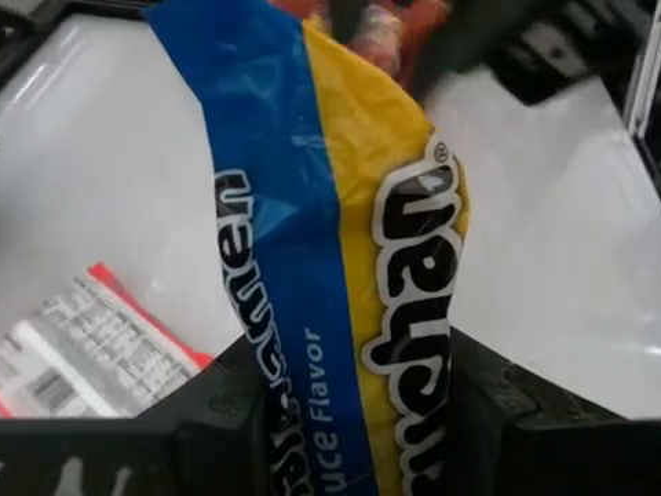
Q1. What's the camera-distance offset of the point at [103, 121] beyond the point at [430, 419], in m? Tell me briefly.
A1. Relative to the point at [430, 419], the point at [103, 121] is further back by 0.391 metres.

Q2. Give me the depth of the point at [457, 462]. Measure in m. Tell me briefly.
A2. From where the picture was taken, the point at [457, 462] is about 0.074 metres away.

Q3. Please tell me the depth of the point at [428, 305] as seen from the camera. Measure in m. Tell me briefly.
A3. The z-distance from the camera to the point at [428, 305] is 0.071 metres.

